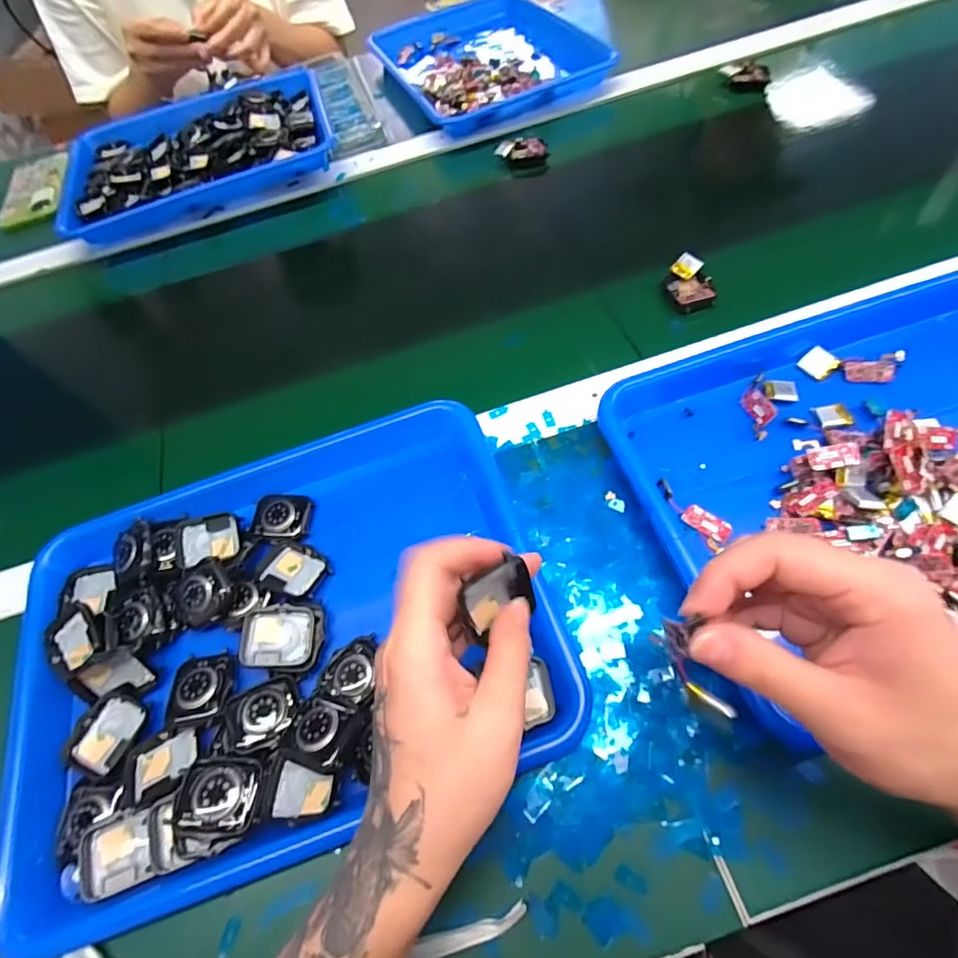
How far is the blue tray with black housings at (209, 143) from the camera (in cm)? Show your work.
Endpoints: (59, 204), (326, 115)
True span ~ 35.0 cm
Apparent span = sqrt((326 - 59)**2 + (204 - 115)**2) = 281 px
Focal length ~ 510 px
Depth = focal length * true span / apparent span = 510 * 35.0 / 281 = 63.5 cm
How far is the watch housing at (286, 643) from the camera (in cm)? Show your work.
Endpoints: (239, 639), (324, 639)
True span ~ 5.4 cm
Apparent span = 324 - 239 = 85 px
Depth = focal length * true span / apparent span = 510 * 5.4 / 85 = 32.4 cm
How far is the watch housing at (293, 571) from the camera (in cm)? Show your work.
Endpoints: (309, 548), (275, 592)
True span ~ 3.9 cm
Apparent span = sqrt((309 - 275)**2 + (592 - 548)**2) = 56 px
Depth = focal length * true span / apparent span = 510 * 3.9 / 56 = 35.5 cm
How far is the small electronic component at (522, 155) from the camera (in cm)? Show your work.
Endpoints: (495, 155), (547, 146)
True span ~ 6.1 cm
Apparent span = sqrt((547 - 495)**2 + (155 - 146)**2) = 53 px
Depth = focal length * true span / apparent span = 510 * 6.1 / 53 = 58.7 cm
